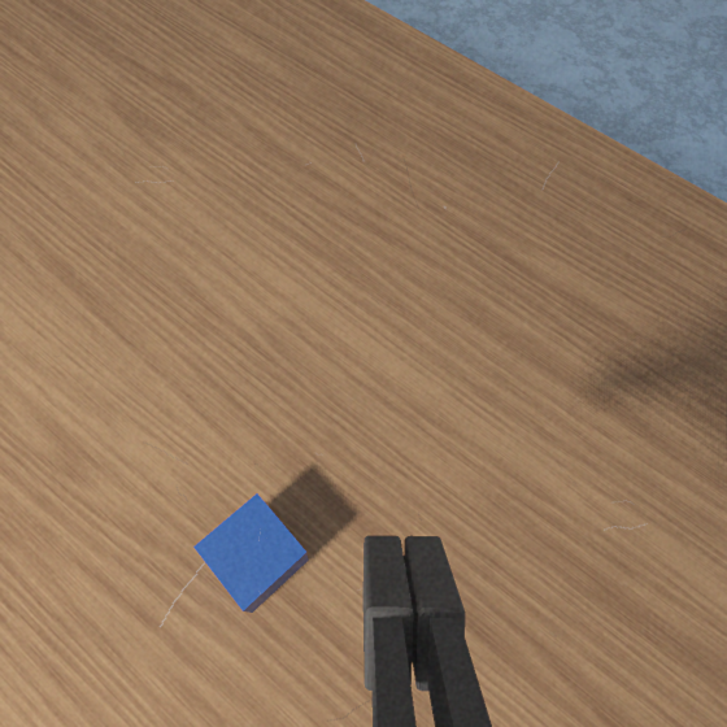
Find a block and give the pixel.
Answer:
(252, 553)

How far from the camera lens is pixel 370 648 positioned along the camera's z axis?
0.09 m

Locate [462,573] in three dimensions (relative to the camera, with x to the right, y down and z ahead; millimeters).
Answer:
(45, 95, 247)

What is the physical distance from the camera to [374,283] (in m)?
0.31

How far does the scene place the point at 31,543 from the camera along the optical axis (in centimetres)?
24.0

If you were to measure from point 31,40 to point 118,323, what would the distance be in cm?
24.3

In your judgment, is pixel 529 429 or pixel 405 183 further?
pixel 405 183

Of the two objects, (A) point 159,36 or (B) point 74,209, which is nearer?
(B) point 74,209

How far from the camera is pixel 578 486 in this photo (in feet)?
0.88

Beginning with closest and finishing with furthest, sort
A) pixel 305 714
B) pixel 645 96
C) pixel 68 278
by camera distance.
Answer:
pixel 305 714
pixel 68 278
pixel 645 96

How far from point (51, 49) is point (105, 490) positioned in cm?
31.6

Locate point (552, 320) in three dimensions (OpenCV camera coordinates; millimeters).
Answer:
(107, -25, 309)

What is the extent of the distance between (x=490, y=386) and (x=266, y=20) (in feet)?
1.06

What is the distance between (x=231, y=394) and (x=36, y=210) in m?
0.17

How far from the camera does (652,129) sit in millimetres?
1289

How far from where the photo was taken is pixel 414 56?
0.40 metres

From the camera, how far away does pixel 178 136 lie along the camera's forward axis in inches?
13.74

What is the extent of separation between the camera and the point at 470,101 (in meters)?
0.38
